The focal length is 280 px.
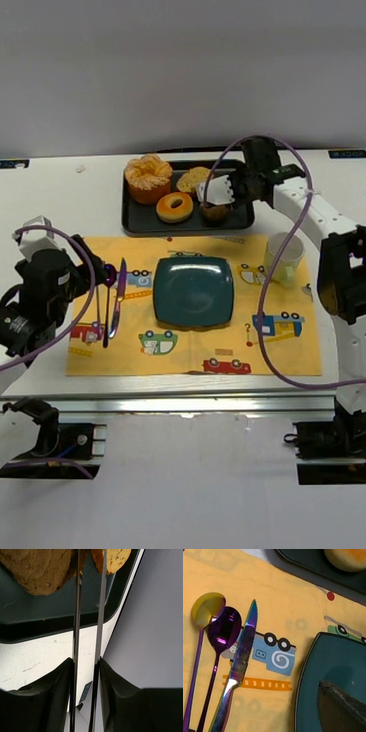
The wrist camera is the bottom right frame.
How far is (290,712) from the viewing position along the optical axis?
1.196 feet

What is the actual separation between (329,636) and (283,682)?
0.300ft

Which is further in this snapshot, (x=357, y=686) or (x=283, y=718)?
(x=357, y=686)

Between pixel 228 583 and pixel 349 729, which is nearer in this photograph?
pixel 349 729

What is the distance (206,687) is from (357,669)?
218 mm

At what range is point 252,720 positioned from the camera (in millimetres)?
341

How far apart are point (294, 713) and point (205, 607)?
0.17m

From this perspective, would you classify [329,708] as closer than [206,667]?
Yes

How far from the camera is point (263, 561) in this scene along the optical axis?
0.40 m

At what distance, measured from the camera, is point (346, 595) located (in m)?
0.45

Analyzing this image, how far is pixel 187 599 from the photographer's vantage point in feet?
1.11

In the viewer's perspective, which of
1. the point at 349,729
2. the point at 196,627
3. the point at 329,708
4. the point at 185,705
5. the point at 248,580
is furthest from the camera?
the point at 248,580

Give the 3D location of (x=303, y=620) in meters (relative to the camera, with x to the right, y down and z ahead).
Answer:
(0.041, -0.028, 0.407)

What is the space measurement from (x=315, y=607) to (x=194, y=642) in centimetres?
18.7

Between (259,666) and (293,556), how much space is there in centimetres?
17.5

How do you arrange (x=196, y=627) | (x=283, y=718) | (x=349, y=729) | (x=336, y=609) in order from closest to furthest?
(x=349, y=729), (x=196, y=627), (x=283, y=718), (x=336, y=609)

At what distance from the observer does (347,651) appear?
406 mm

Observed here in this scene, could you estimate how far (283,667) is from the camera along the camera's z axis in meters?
0.38

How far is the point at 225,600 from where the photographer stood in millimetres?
341

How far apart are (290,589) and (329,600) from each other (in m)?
0.07

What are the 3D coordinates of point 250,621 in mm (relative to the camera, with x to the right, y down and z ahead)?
(-31, -24, 369)

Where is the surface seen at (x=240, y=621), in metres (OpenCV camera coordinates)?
(-0.042, -0.023, 0.344)

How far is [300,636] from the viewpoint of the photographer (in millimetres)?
398
